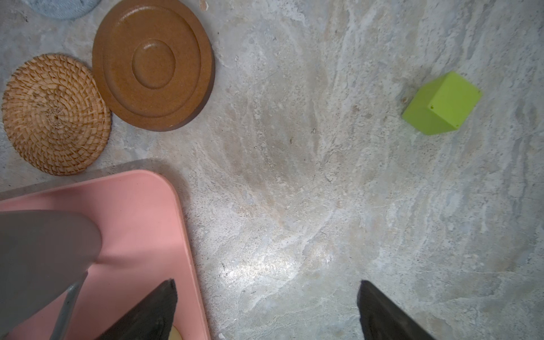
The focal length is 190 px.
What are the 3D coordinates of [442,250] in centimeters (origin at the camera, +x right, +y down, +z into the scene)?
(17.0, 6.3, 18.1)

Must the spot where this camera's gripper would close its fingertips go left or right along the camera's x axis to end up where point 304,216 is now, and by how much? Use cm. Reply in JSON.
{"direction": "right", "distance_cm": 3.8}

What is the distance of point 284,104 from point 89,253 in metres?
0.224

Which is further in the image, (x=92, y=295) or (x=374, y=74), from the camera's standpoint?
(x=92, y=295)

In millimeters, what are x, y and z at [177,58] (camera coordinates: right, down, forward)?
(-77, -101, 171)

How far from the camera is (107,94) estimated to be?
17.5 centimetres

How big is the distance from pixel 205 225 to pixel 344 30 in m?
0.212

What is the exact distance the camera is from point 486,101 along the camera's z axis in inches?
6.67

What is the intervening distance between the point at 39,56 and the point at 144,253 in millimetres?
205

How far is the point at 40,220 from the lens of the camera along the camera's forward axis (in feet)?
0.504

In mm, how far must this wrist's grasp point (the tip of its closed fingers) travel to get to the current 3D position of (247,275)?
106

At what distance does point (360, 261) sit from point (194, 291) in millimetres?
167

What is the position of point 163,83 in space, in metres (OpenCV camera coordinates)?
(-0.093, -0.083, 0.177)

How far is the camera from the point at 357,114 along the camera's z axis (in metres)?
0.175

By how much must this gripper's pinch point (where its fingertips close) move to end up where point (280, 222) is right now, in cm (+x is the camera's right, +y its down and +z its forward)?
(1.6, -1.1, 9.1)

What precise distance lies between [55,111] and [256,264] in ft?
0.788

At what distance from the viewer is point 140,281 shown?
0.641 ft

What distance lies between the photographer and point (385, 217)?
0.594 ft

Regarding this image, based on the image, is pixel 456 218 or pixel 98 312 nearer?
pixel 456 218

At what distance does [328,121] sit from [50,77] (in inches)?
10.50

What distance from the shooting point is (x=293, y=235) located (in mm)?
186

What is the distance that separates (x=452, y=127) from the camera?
0.478 ft

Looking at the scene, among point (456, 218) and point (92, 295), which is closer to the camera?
point (456, 218)

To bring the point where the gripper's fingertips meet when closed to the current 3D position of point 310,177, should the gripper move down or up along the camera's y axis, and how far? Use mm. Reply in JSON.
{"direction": "up", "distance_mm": 52}

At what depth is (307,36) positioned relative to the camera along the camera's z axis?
0.172 meters
